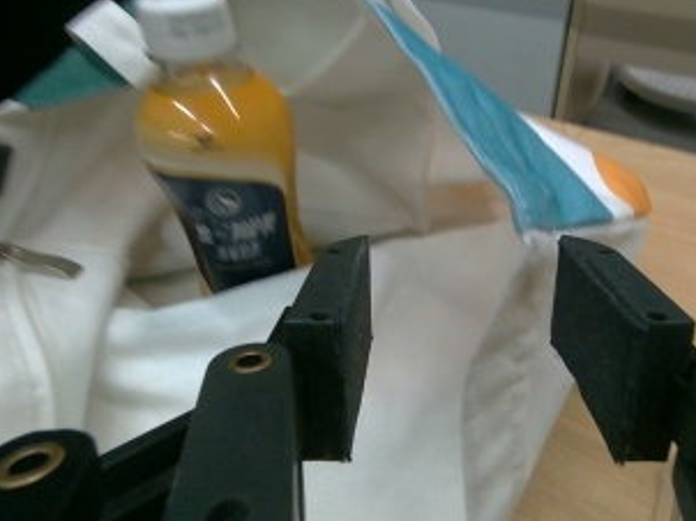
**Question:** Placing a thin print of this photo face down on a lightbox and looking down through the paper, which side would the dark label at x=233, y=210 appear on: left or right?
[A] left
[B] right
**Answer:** [B]

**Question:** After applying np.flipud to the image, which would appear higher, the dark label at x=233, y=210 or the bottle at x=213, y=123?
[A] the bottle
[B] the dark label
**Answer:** [B]

